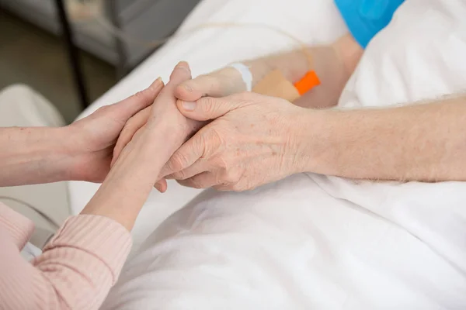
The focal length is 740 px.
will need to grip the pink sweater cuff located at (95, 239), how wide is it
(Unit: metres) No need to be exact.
The pink sweater cuff located at (95, 239): about 0.08 metres.
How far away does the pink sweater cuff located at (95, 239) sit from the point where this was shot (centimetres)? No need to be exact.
It's about 81 centimetres away.
